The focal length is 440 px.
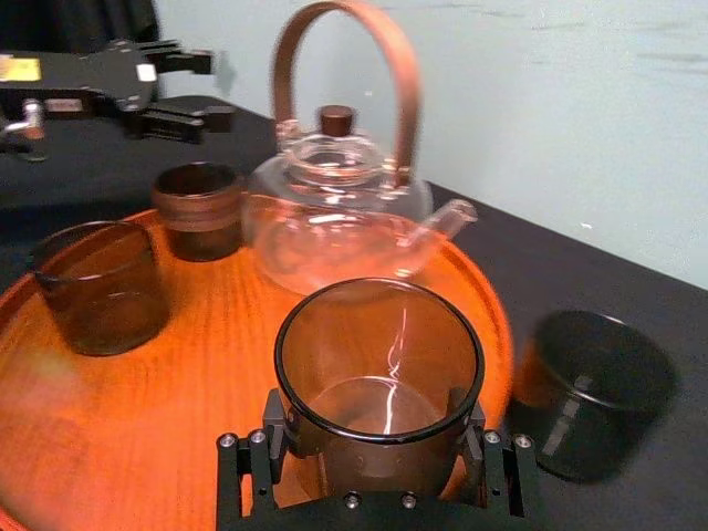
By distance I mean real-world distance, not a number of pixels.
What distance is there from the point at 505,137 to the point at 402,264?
0.226m

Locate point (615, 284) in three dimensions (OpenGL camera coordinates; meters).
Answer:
(0.212, -0.010, -0.354)

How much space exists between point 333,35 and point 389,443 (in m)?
0.549

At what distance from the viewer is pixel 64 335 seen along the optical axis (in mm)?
257

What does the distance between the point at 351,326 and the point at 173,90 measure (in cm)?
93.0

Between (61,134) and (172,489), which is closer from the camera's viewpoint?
(172,489)

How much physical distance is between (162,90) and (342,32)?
60.3 centimetres

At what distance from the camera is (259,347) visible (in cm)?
27.7

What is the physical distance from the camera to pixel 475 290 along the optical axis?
33.0 centimetres

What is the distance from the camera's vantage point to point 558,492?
0.209 meters

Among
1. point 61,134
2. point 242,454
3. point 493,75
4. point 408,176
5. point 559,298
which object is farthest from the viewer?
point 61,134

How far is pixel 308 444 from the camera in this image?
0.152m

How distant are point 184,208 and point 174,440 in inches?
6.77

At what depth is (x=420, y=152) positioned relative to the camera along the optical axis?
52.1cm

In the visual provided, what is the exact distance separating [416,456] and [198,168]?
31.4 cm

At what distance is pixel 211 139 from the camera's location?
613 mm

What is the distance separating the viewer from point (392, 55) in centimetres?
24.1

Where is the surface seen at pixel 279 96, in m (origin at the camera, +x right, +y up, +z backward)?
(-0.058, 0.132, -0.325)

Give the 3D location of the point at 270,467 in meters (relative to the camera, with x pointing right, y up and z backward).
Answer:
(-0.029, -0.067, -0.148)

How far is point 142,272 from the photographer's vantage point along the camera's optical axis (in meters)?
0.256

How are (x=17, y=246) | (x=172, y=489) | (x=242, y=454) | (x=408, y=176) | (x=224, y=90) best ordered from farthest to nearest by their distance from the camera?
(x=224, y=90)
(x=17, y=246)
(x=408, y=176)
(x=172, y=489)
(x=242, y=454)

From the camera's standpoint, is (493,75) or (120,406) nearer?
(120,406)

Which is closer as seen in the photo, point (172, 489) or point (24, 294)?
point (172, 489)
